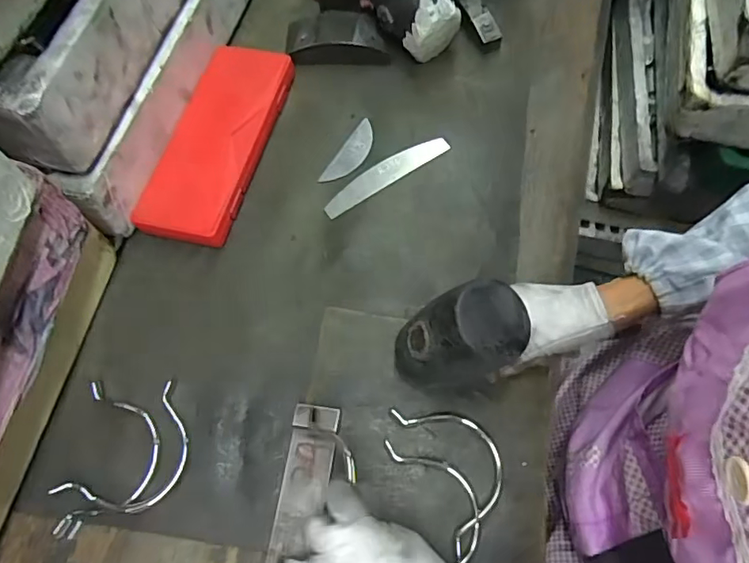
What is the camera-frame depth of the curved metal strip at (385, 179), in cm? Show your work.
Edge pixels: (324, 210), (443, 138)
Actual size across the line of sight ≈ 15.3 cm
Apparent size = √((443 - 324)² + (210 - 138)²) = 139 px
Focal length ≈ 520 px
Distance from the camera = focal length × actual size / apparent size = 520 × 15.3 / 139 = 57.2 cm
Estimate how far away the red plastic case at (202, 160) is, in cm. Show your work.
Edge pixels: (257, 49), (173, 239)
Actual size across the line of sight ≈ 23.1 cm
Apparent size = √((257 - 173)² + (239 - 49)²) = 208 px
Distance from the camera = focal length × actual size / apparent size = 520 × 23.1 / 208 = 57.8 cm
